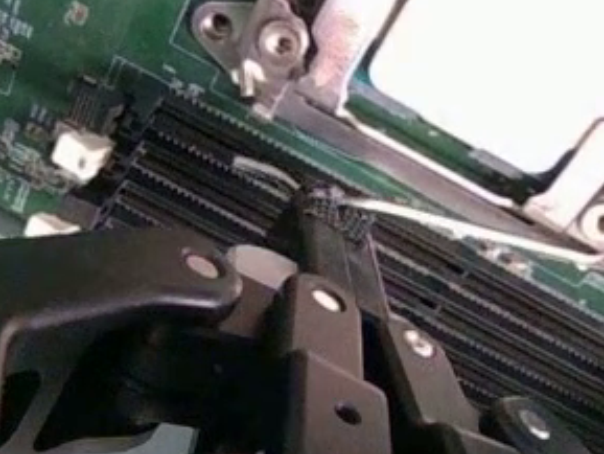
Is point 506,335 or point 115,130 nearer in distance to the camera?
point 115,130

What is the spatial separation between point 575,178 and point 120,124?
85 millimetres

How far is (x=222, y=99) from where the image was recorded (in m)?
0.17

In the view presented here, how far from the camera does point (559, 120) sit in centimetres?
15.0

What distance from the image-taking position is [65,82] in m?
0.17

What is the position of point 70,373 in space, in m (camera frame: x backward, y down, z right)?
(-0.095, 0.017, -0.027)

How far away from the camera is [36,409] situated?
9.3cm

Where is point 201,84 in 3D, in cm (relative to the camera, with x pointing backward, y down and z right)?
(-16.5, -2.8, -2.0)

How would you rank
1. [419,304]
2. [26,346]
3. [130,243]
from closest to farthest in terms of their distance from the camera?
[26,346] < [130,243] < [419,304]

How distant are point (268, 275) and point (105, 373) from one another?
0.03 metres

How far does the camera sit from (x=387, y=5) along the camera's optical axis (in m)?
0.15

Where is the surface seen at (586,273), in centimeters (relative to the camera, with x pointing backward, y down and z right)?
(-17.2, 1.0, 5.8)

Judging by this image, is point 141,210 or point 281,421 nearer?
point 281,421

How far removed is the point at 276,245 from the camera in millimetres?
153

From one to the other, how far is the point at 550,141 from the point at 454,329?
48mm

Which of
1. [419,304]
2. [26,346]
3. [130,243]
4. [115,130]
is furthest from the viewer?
[419,304]

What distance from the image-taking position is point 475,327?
0.590ft

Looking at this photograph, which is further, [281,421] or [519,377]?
[519,377]

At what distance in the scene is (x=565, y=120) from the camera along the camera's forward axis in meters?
0.15

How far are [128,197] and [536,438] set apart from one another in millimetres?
97

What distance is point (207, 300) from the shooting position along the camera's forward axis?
105 millimetres
